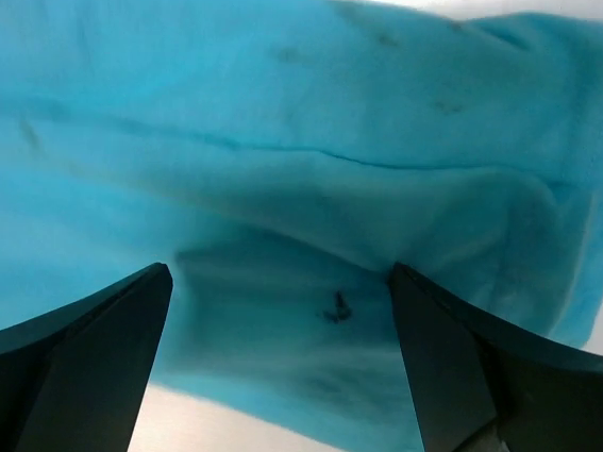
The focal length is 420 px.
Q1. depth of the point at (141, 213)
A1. 6.2 in.

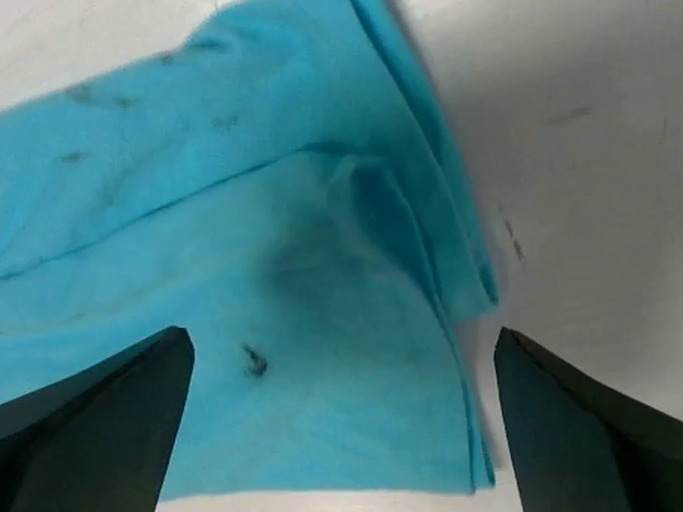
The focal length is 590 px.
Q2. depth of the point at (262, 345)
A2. 8.1 in.

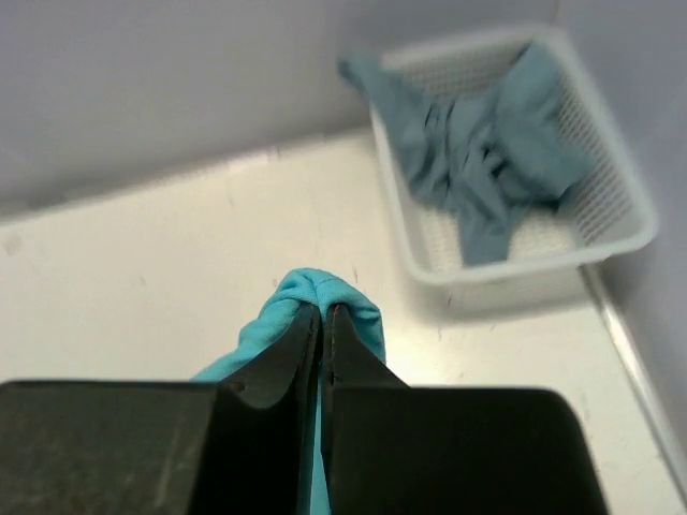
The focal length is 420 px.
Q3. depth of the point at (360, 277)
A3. 22.2 in.

